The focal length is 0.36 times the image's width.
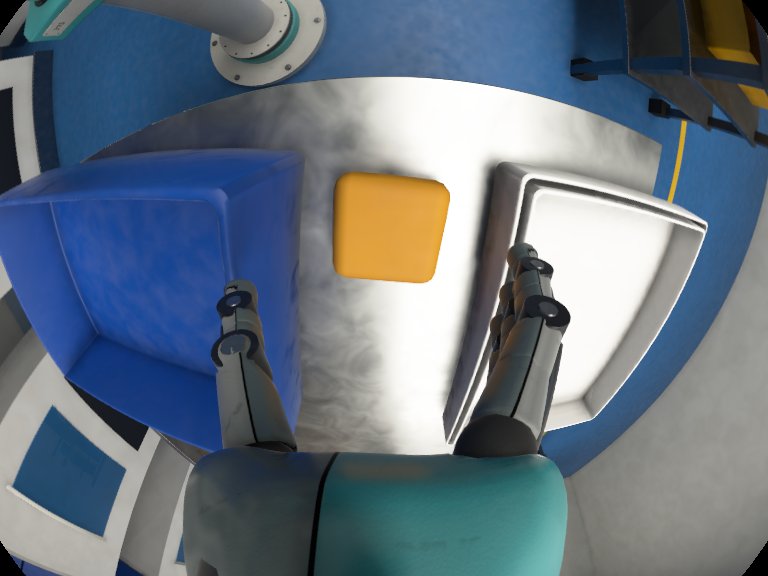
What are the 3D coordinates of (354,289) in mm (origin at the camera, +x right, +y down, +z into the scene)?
(-32, 2, 302)

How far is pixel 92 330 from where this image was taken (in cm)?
34.4

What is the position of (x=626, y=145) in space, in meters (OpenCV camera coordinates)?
(0.268, -0.157, 0.193)

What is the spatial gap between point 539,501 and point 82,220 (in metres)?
0.532

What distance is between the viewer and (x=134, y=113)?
770 mm

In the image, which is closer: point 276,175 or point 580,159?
point 276,175

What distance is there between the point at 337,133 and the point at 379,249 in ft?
0.360

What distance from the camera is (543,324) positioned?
0.203ft

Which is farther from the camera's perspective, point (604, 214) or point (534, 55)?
point (534, 55)

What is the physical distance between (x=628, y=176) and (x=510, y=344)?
1.068 feet

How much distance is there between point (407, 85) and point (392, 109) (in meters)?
0.025

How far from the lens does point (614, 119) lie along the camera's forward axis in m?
0.799

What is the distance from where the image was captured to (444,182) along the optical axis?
0.236 meters

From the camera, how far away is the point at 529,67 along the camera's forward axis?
744mm

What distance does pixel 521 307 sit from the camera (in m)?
0.076

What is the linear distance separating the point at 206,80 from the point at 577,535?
295.18 inches

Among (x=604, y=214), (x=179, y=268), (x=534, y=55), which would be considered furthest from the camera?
(x=534, y=55)

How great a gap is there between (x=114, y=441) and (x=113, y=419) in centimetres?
20.4

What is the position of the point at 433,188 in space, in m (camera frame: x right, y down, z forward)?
(0.040, -0.080, 0.211)

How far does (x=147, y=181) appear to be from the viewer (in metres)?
0.106

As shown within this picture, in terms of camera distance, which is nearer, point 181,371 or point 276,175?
point 276,175

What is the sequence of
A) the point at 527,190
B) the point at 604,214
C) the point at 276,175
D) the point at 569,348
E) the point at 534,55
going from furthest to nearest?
the point at 534,55 → the point at 569,348 → the point at 604,214 → the point at 527,190 → the point at 276,175

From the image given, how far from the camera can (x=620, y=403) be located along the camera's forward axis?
2222 mm
